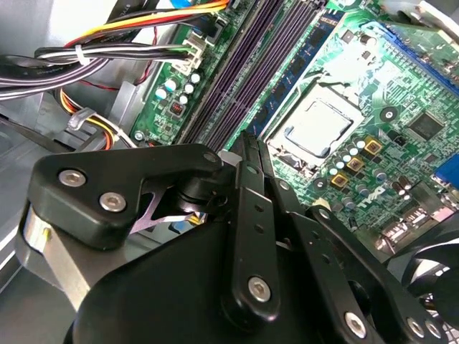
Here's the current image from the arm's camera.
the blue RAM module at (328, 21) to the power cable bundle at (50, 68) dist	16.3 centimetres.
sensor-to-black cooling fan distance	17.3 centimetres.
